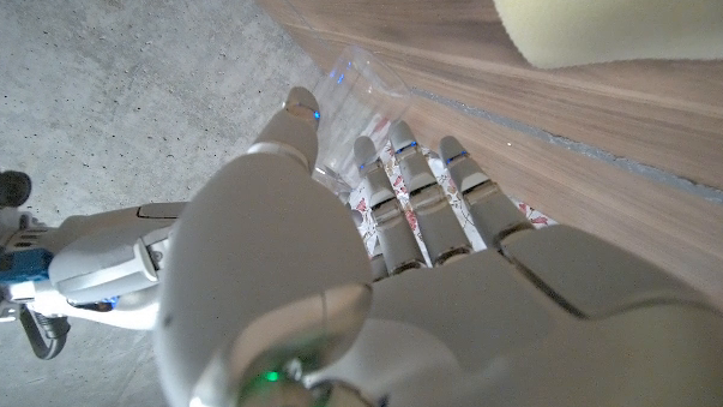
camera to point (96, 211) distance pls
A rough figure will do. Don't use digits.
twenty-five inches
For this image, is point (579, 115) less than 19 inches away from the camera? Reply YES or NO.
YES
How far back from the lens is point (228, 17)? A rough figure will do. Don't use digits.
twenty-three inches
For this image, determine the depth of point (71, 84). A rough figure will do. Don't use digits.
twenty inches
